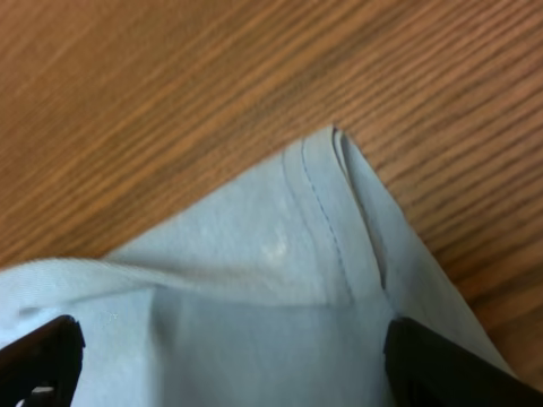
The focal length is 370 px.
end effector approach offset of the cloth seen at [234, 311]: 2.0 centimeters
